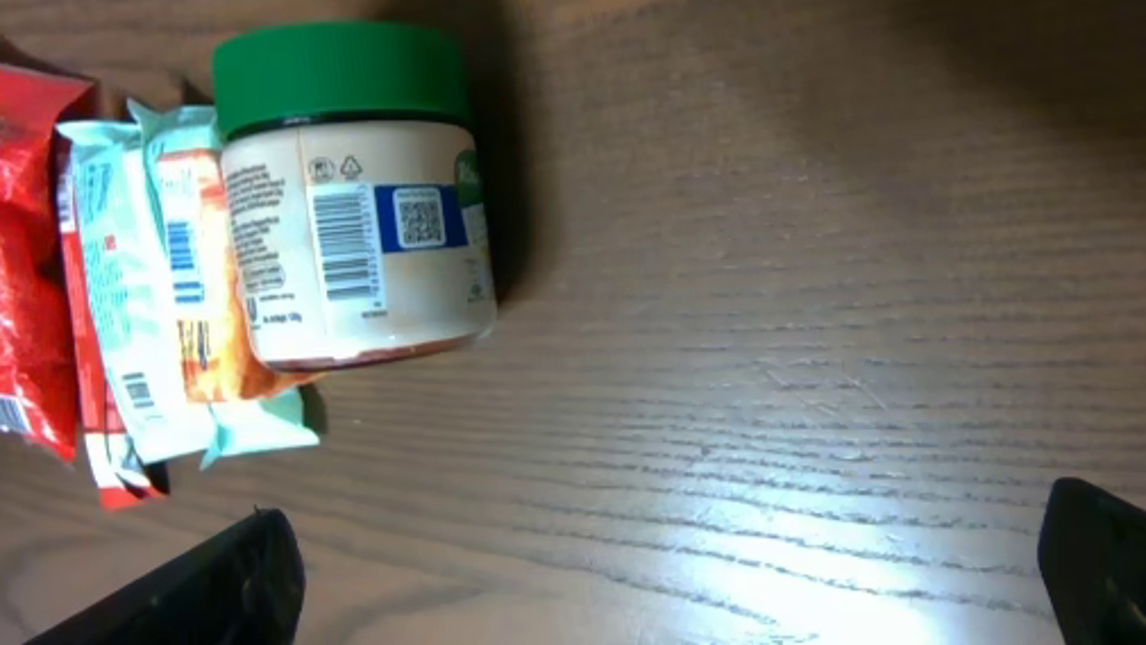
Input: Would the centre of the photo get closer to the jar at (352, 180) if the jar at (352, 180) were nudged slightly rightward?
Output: Yes
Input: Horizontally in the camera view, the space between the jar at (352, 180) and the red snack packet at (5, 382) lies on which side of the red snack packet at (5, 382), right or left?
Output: Right
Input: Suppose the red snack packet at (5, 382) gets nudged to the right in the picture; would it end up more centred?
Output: Yes
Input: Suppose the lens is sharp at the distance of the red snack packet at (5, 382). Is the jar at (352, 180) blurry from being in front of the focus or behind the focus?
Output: In front of the focus
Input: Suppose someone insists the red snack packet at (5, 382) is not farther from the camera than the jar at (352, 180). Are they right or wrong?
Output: Wrong
